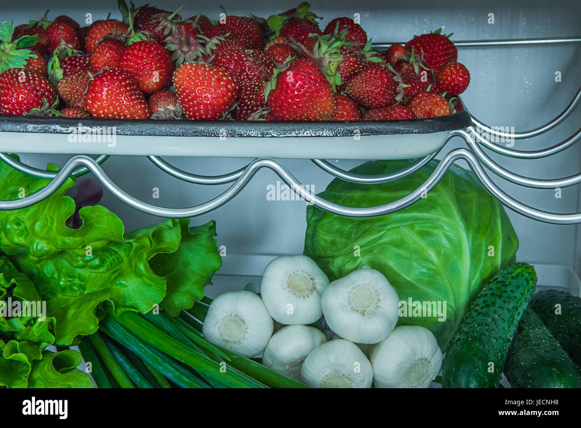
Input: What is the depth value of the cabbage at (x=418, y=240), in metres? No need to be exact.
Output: about 0.58 metres
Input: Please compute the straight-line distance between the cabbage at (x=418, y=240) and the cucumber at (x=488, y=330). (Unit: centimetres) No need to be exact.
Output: about 9 centimetres
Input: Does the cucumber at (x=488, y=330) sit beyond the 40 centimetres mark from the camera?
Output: yes
